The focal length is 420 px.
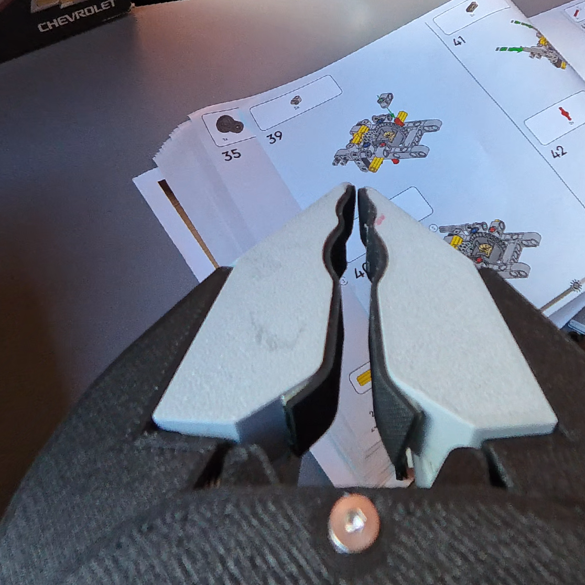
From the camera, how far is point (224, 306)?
89mm

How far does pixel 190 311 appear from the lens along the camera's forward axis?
0.090m

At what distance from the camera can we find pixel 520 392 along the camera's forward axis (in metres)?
0.067

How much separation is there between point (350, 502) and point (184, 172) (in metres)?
0.201

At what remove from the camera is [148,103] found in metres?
0.240

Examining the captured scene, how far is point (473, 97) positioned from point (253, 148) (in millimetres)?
133

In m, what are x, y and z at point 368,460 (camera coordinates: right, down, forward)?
(0.034, 0.068, 0.185)

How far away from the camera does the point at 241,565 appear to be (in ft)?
0.174

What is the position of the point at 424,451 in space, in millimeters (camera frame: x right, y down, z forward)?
(24, 27, 75)

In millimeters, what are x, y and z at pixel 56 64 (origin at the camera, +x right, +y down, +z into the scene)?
(-129, -130, 243)

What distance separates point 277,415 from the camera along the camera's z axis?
72 mm

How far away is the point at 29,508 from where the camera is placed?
0.066 metres

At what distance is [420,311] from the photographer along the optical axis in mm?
83

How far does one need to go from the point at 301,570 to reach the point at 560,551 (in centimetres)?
2.9

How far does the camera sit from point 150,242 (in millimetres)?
212
